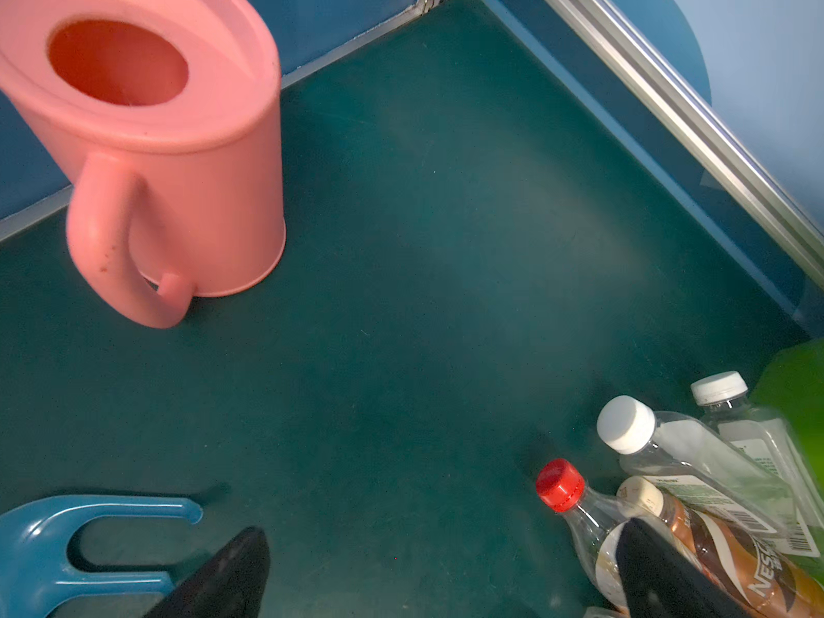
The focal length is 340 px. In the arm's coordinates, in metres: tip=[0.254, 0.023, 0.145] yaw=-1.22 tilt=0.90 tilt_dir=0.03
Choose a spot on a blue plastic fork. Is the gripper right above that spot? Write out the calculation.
Blue plastic fork: at (32, 551)
Spot straight below the gripper: (350, 508)
Offset right in the picture: about -0.142 m
Offset up in the picture: about -0.012 m
Picture right, in the arm's axes = (cos(yaw), sin(yaw)) = (cos(-1.22), sin(-1.22)) = (0.344, -0.939)
Picture up, in the arm's axes = (-sin(yaw), cos(yaw)) = (0.939, 0.344)
Move = offset right * picture right + offset up * picture up = -0.142 * (0.344, -0.939) + (-0.012) * (0.939, 0.344) = (-0.060, 0.129) m
Goal = tip + move = (0.254, 0.023) + (-0.060, 0.129) = (0.194, 0.152) m
Length of the move = sqrt((-0.060)^2 + 0.129^2) = 0.142 m
Lined up (within 0.02 m)? 0.142 >= 0.02, so no
